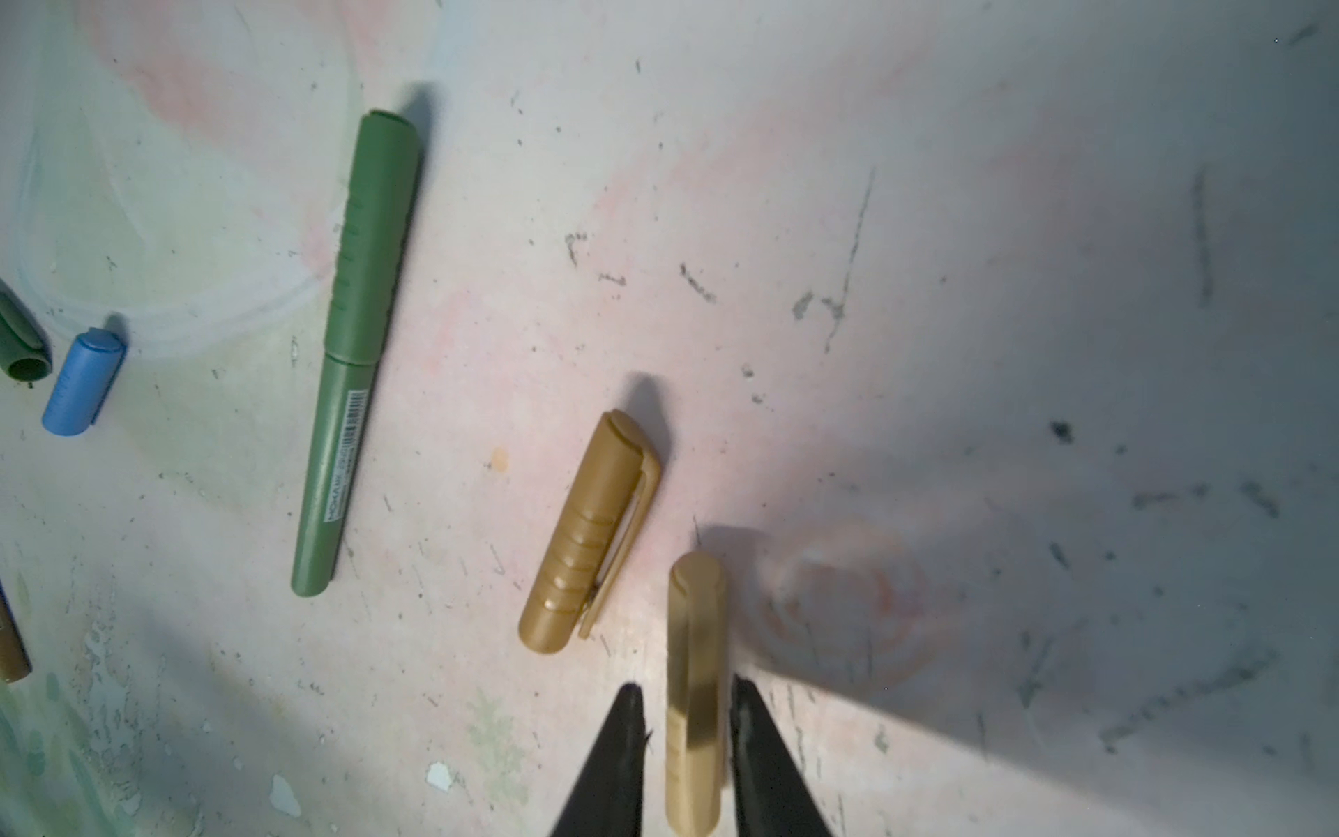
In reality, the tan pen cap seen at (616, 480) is 0.7 in wide.
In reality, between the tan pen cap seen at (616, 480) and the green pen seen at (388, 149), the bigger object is the green pen.
